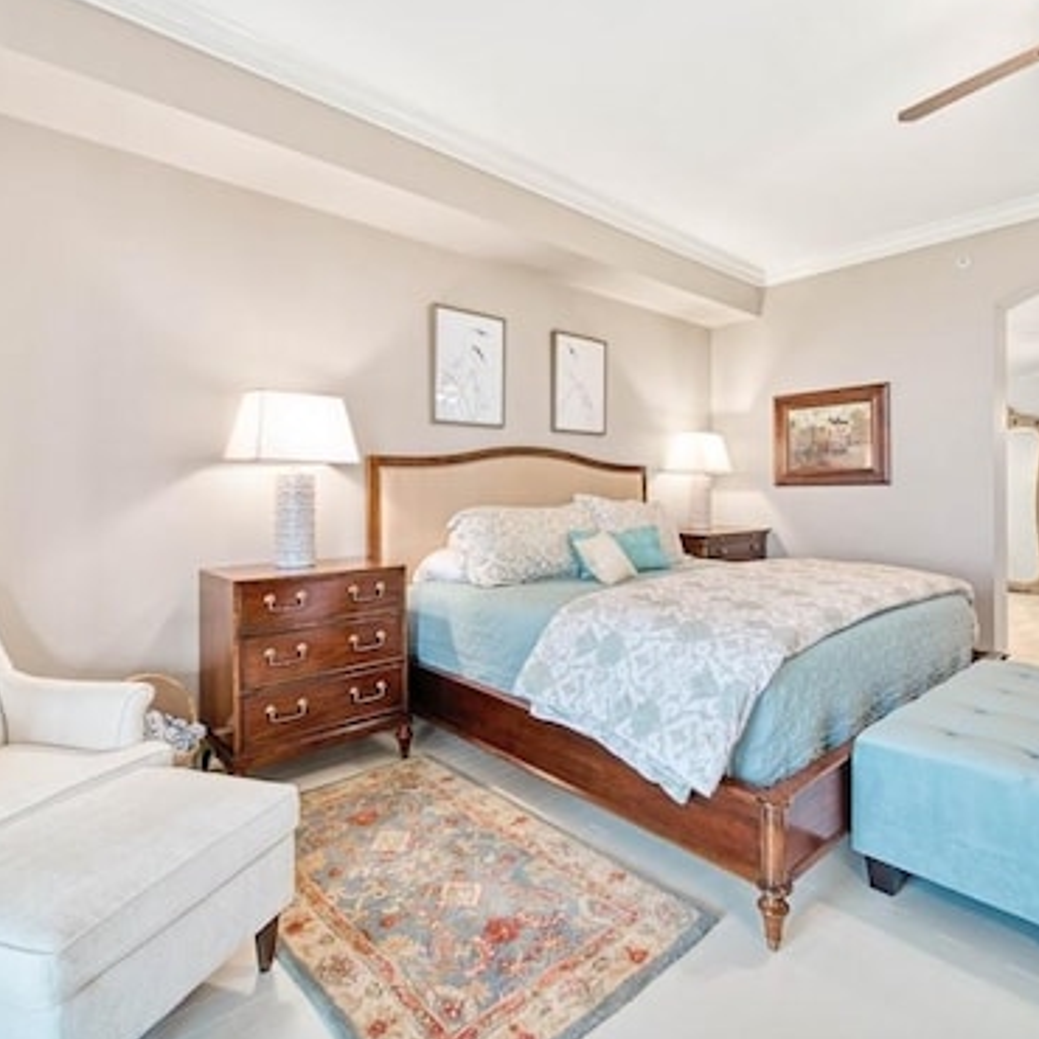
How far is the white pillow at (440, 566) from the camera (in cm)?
338.3
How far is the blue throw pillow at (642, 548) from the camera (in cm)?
362.2
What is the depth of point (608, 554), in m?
3.275
